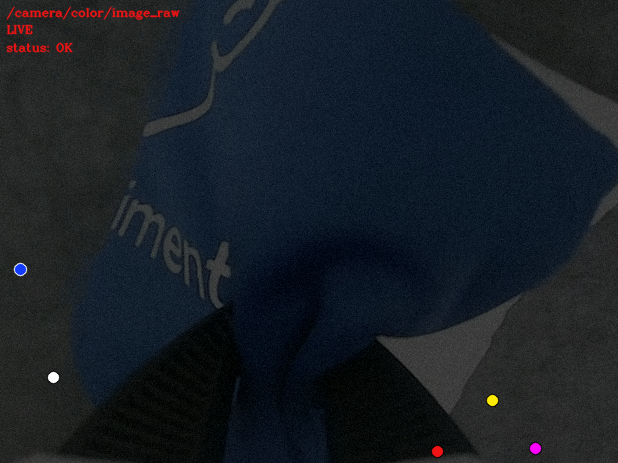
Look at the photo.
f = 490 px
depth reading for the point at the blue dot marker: 21 cm
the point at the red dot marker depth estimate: 8 cm
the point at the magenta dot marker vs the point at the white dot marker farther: The point at the magenta dot marker
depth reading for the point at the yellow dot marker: 26 cm
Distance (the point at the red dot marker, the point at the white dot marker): 20 cm
